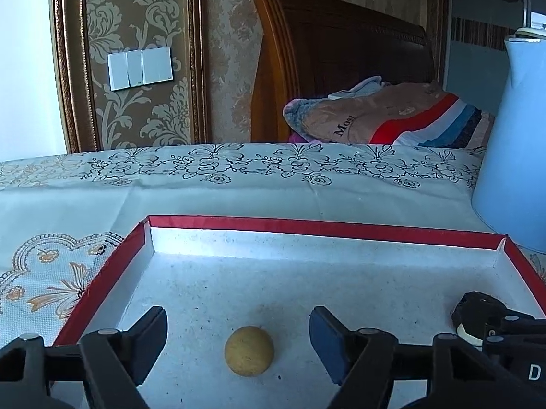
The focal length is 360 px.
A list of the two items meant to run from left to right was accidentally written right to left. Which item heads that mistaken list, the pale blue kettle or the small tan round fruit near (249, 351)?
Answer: The pale blue kettle.
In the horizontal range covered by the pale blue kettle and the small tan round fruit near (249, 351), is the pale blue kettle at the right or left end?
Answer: Right.
